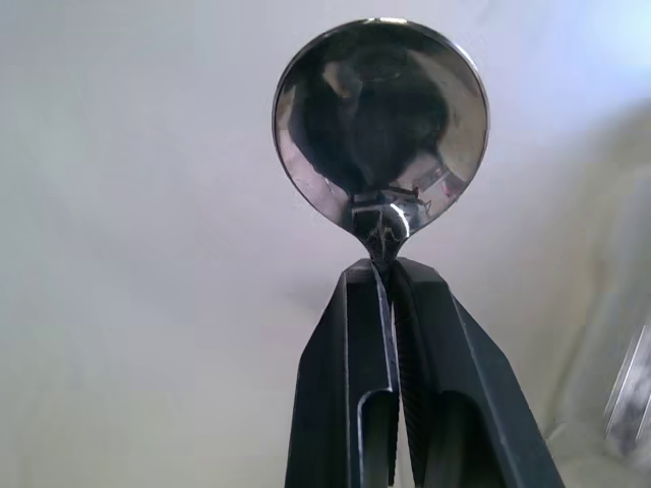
### How wide should I open the fingers to get around the metal spoon?
a. 50 millimeters
b. 76 millimeters
c. 33 millimeters
a

### What is the depth value of the metal spoon?
a. 902 millimeters
b. 420 millimeters
c. 91 millimeters
d. 196 millimeters
c

